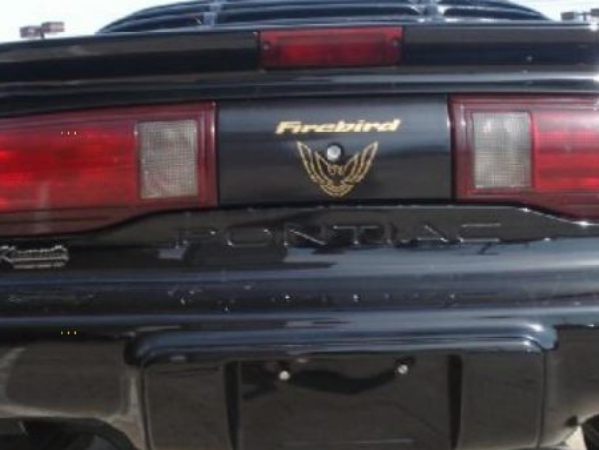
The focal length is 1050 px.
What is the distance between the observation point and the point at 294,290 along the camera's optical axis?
7.41ft

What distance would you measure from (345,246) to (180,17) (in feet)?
5.20

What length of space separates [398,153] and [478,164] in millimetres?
184

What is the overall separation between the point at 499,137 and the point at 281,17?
4.59ft

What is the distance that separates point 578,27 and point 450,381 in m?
0.89

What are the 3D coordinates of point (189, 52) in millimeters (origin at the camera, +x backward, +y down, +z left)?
(-2484, -405, 258)

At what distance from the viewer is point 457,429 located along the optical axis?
7.29ft

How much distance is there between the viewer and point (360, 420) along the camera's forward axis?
2.21m

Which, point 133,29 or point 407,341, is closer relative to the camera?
point 407,341

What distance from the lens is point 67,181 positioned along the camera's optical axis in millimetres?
2423

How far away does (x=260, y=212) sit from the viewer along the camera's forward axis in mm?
2369

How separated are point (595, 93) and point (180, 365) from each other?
1.13 metres

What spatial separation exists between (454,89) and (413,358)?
65cm

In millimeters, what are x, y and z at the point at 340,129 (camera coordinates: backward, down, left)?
(-2360, -214, -92)

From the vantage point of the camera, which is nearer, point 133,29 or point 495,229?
point 495,229

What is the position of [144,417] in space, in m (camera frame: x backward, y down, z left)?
(-2.25, 0.42, 0.33)

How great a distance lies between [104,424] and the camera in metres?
2.35

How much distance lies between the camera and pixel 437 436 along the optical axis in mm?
2229

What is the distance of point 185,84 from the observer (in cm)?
248

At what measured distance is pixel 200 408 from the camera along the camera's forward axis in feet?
7.24

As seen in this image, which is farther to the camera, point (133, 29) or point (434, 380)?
point (133, 29)
